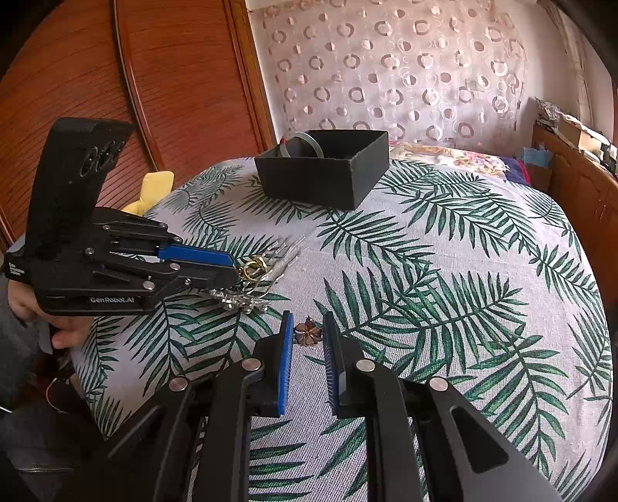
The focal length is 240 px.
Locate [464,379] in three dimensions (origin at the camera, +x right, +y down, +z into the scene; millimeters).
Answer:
(88, 67, 101)

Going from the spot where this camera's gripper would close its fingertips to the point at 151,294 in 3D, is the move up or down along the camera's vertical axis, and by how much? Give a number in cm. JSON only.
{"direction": "up", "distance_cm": 1.8}

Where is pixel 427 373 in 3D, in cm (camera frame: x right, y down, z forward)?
(6.7, 6.3, 11.1)

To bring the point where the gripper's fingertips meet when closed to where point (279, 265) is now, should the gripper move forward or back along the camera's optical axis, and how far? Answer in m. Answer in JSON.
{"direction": "forward", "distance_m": 0.070}

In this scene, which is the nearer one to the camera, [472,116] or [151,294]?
[151,294]

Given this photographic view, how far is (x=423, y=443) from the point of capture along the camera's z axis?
0.053m

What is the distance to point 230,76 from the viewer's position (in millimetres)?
969

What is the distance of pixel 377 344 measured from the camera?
5.19 inches

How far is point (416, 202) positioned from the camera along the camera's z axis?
235mm

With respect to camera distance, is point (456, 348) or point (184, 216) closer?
point (456, 348)

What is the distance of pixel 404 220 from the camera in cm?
21.4

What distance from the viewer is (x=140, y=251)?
0.152m

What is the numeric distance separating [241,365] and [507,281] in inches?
7.51

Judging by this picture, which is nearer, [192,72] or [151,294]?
[151,294]

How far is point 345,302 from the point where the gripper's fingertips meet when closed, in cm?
4.0

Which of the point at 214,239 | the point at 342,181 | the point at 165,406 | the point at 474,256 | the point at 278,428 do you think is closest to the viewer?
the point at 165,406

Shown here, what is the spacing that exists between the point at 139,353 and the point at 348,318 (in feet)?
0.562

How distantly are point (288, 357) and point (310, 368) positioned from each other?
48 millimetres

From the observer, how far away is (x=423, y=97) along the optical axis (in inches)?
55.82

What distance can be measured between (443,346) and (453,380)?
0.92 inches

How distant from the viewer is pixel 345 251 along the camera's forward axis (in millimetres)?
198

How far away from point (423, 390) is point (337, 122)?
2.280 meters

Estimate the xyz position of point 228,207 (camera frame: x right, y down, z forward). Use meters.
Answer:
(-0.106, -0.070, 0.302)

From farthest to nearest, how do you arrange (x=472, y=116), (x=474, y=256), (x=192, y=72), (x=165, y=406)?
(x=472, y=116)
(x=192, y=72)
(x=474, y=256)
(x=165, y=406)

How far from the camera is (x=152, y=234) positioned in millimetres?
154

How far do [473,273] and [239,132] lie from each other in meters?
1.361

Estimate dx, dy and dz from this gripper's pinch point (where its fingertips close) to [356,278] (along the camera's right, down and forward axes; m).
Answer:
(0.035, -0.023, 0.044)
